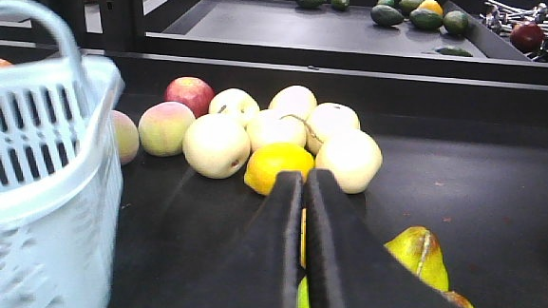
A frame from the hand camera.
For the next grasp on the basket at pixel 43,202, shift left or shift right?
Left.
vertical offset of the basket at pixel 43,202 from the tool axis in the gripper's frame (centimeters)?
Down 10.6 cm.
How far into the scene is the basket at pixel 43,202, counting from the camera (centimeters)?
About 30.2 cm.
